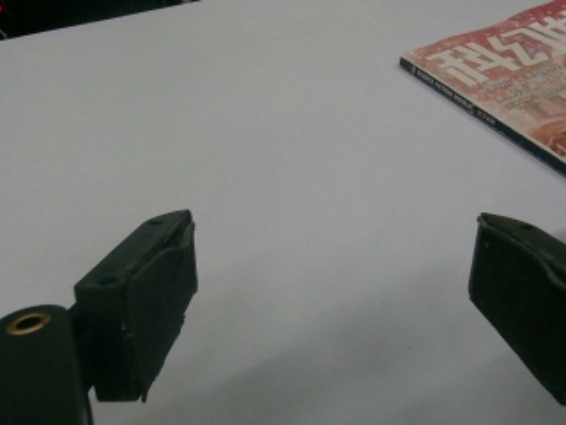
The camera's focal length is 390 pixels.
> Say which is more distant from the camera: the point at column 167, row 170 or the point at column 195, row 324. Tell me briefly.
I think the point at column 167, row 170.
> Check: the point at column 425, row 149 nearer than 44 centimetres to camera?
yes
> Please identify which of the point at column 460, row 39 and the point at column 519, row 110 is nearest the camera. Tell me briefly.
The point at column 519, row 110 is closer to the camera.
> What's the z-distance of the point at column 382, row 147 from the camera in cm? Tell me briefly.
Somewhere near 19.1 centimetres.
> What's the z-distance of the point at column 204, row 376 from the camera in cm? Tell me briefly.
Roughly 12.0 centimetres from the viewpoint.
